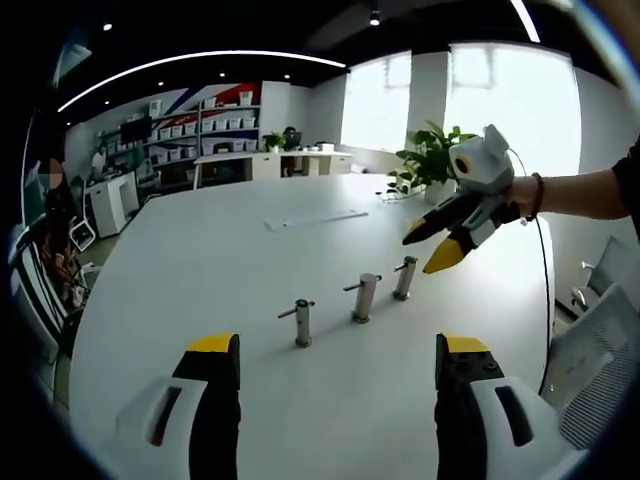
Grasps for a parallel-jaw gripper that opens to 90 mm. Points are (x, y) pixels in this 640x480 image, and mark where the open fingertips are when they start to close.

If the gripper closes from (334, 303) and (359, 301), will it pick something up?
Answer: No

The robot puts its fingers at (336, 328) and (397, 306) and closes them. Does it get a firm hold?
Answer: No

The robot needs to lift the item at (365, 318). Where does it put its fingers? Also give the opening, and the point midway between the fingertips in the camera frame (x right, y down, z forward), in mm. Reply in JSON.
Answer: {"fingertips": [[345, 285], [377, 315]], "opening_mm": 63, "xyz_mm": [32, 67, 247]}

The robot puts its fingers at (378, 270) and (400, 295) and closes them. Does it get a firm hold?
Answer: No

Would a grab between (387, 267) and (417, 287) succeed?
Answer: Yes

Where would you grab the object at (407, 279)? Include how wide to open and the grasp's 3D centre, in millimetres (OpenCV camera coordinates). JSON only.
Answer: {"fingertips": [[394, 265], [420, 288]], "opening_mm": 60, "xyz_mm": [107, 48, 294]}

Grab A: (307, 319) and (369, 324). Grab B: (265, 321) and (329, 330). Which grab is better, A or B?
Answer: B

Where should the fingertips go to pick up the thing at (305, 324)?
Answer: [[260, 335], [333, 317]]

